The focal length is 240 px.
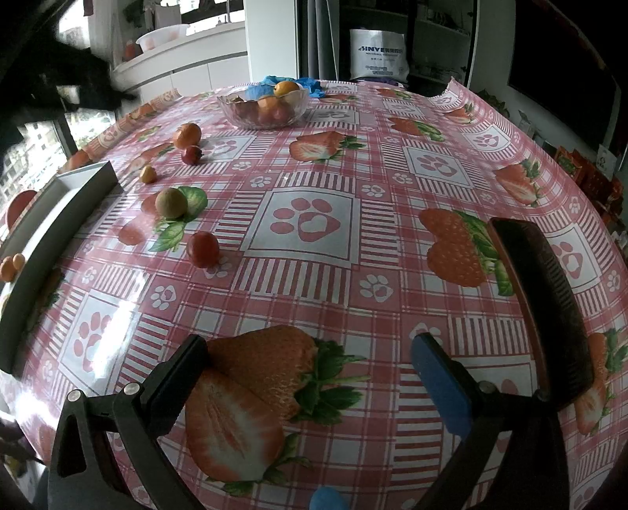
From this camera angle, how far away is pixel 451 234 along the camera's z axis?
6.34 inches

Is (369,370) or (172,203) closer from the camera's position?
(369,370)

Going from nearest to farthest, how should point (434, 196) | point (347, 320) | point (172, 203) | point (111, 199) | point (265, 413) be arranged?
point (265, 413) → point (347, 320) → point (172, 203) → point (434, 196) → point (111, 199)

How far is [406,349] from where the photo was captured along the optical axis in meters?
0.113

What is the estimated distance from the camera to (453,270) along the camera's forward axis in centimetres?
14.1

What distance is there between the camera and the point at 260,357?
0.112 m

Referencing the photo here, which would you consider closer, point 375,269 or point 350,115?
point 375,269

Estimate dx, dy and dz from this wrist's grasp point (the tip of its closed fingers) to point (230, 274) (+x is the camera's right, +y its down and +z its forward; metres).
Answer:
(-0.049, -0.033, 0.015)

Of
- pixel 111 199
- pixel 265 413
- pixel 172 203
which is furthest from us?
pixel 111 199

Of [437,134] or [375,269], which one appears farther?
[437,134]

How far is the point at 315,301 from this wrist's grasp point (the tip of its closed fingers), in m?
0.019

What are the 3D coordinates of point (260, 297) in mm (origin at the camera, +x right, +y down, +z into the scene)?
(-27, 17, 133)

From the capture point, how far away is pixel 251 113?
0.254 metres

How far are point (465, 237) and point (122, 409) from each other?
224 mm

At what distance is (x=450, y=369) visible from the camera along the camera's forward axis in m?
0.074

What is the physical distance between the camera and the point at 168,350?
0.114 meters

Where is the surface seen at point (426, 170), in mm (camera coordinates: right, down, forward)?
(124, -103, 217)

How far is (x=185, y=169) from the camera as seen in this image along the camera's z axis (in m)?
0.231

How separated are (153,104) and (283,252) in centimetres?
67.6

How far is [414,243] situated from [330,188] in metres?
0.082

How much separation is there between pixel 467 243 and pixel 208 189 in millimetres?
225

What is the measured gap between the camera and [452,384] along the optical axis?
6.8 cm

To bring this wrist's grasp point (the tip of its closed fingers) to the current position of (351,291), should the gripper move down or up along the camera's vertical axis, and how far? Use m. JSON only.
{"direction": "up", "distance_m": 0.024}

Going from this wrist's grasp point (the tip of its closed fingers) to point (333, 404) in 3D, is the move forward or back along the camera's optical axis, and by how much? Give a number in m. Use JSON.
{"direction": "back", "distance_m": 0.031}

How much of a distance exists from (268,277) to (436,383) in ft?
0.347

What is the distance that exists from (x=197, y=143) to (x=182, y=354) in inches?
11.17

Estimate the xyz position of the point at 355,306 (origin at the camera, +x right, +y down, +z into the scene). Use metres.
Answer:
(0.026, 0.021, 0.129)
